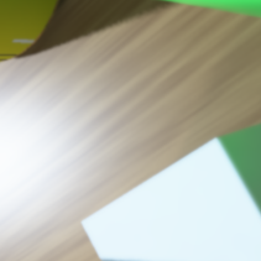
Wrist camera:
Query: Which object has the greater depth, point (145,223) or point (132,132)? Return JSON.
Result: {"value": "point (132,132)"}
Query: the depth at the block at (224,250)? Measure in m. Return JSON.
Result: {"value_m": 0.091}
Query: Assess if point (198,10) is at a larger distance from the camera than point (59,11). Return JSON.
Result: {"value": false}
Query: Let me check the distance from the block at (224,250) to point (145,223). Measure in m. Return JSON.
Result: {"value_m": 0.015}
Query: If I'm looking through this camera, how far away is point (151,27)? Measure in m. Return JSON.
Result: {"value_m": 0.130}
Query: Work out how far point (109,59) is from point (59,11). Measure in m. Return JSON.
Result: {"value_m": 0.019}
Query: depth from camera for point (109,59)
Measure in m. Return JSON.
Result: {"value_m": 0.137}
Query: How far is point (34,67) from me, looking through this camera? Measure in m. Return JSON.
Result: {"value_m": 0.150}
